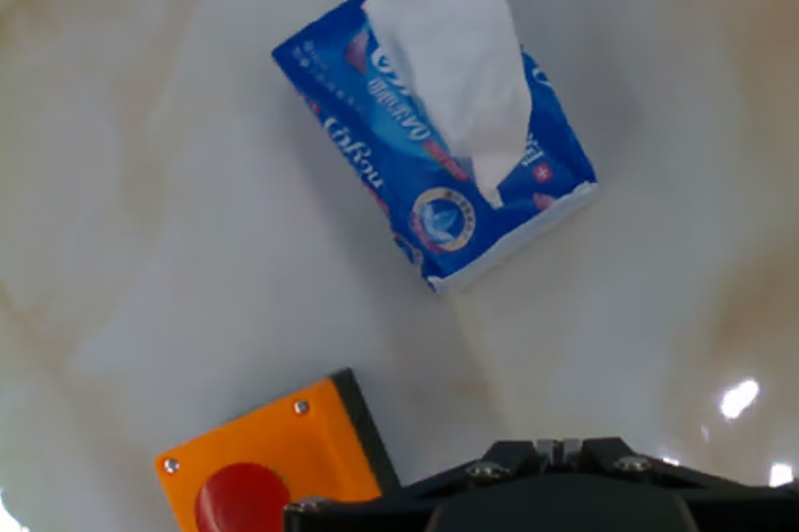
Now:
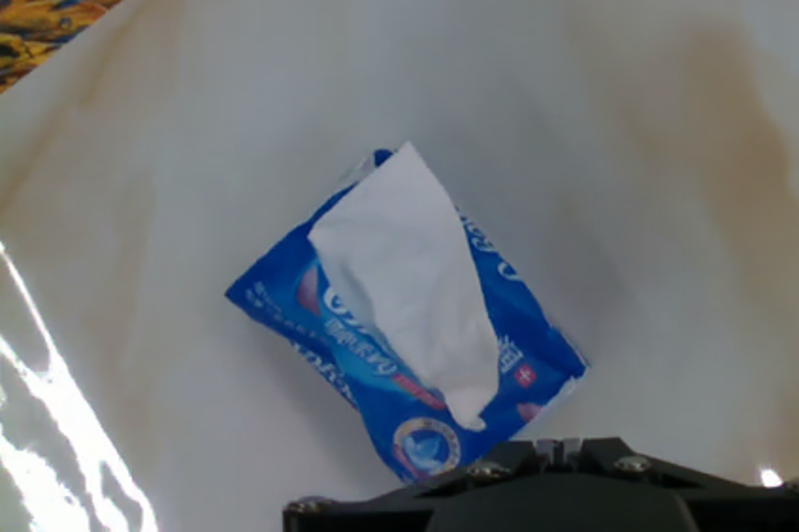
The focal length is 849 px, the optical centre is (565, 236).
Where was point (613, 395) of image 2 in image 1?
[616, 217]
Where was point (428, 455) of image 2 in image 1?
[443, 227]
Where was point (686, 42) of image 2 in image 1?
out of view
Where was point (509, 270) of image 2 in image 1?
[542, 76]
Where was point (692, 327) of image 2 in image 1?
[698, 164]
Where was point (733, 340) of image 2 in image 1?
[735, 181]
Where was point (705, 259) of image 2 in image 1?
[720, 102]
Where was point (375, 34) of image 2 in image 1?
out of view
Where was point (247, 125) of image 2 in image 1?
out of view
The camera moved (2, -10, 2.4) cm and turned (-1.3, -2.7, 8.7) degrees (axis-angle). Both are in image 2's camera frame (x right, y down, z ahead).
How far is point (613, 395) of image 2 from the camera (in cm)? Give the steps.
Match in image 1: (616, 217)
Lens distortion: small
With the camera's turn undone = (616, 217) rotated by (1.3, 2.7, -8.7) degrees = (651, 187)
Shift in y = 187 - 395 = -208 px
Pixels from centre = 187 - 236 = -49 px
Depth = (focal length * move down - pixels from centre * move ahead) / shift = (849 * (-10) - (-49) * 2.4) / (-208) = (-8490 - (-117.6)) / (-208) = -8372.4 / (-208) = 40.3 cm
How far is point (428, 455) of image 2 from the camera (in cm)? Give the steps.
Match in image 1: (443, 227)
Lens distortion: small
With the camera's turn undone = (443, 227) rotated by (1.3, 2.7, -8.7) degrees = (482, 223)
Shift in y = 223 - 455 = -232 px
Pixels from centre = 223 - 236 = -13 px
Depth = (focal length * move down - pixels from centre * move ahead) / shift = (849 * (-10) - (-13) * 2.4) / (-232) = (-8490 - (-31.2)) / (-232) = -8458.8 / (-232) = 36.5 cm
